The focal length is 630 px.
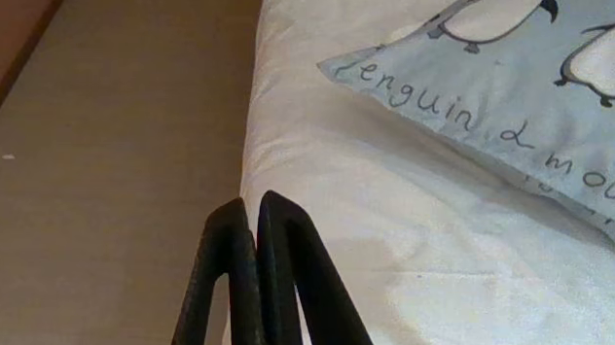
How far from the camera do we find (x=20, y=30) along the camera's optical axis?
1.71m

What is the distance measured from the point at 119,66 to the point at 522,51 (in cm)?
135.7

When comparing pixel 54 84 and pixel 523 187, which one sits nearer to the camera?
pixel 523 187

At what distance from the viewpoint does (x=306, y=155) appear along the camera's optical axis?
0.66 meters

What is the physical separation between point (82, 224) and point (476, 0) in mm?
932

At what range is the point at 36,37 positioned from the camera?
182.2cm

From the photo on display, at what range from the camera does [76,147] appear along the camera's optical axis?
1.47 meters

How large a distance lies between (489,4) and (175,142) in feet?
3.28

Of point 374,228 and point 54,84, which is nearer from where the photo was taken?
point 374,228

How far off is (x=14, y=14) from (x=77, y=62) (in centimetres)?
20.6

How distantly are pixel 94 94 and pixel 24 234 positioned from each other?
50.9 cm

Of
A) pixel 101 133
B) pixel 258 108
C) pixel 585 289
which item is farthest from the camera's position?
pixel 101 133

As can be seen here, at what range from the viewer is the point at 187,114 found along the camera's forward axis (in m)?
1.60

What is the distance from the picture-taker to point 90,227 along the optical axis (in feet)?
4.21

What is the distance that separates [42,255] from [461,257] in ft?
3.09

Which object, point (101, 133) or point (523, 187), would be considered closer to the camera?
point (523, 187)

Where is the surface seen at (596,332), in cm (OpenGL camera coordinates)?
(21.5, -12.2, -50.8)

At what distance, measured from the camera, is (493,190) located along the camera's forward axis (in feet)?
2.05

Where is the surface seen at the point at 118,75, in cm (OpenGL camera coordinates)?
(-51.5, 26.6, -171.1)

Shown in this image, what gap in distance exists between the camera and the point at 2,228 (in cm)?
125.9

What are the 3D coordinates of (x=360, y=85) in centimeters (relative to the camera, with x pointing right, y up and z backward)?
(4.8, 8.2, -63.8)

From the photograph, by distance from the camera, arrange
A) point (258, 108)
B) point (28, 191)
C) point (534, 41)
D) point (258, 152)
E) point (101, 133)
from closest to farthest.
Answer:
1. point (534, 41)
2. point (258, 152)
3. point (258, 108)
4. point (28, 191)
5. point (101, 133)

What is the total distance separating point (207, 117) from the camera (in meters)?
1.60
